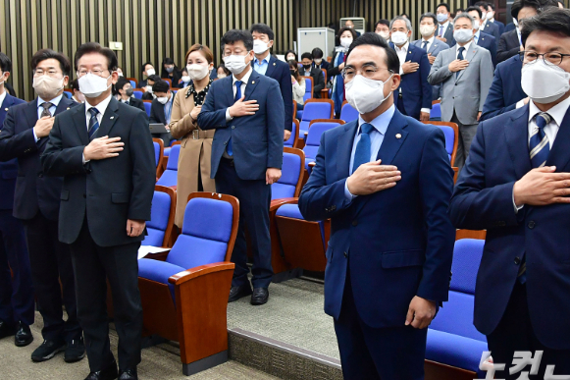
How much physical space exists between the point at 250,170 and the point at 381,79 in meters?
1.67

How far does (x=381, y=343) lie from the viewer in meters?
1.66

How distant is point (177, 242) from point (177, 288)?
0.58 m

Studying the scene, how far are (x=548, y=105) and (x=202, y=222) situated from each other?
81.6 inches

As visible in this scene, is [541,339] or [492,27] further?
[492,27]

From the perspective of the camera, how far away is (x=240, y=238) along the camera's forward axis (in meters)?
3.53

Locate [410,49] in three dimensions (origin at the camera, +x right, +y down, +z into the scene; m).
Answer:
(1.02, -1.14, 4.98)

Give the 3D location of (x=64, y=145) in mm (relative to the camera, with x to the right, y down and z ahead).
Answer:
(-966, -193, 2657)

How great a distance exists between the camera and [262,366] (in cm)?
289

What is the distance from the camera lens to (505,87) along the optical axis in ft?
9.33

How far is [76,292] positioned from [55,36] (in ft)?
26.3

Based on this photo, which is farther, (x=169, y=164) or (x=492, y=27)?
(x=492, y=27)

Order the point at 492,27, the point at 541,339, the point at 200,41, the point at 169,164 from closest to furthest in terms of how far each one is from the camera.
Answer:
the point at 541,339
the point at 169,164
the point at 492,27
the point at 200,41

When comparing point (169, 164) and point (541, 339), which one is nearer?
point (541, 339)

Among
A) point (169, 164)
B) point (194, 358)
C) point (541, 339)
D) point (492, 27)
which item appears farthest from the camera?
point (492, 27)

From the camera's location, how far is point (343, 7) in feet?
47.5

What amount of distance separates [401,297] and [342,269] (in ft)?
0.57

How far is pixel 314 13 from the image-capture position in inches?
540

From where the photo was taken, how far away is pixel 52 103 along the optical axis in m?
3.06

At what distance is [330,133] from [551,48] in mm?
662

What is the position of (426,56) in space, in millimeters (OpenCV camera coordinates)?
(1129, -1068, 4893)

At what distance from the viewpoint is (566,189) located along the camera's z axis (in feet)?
4.41

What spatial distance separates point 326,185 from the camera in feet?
5.98
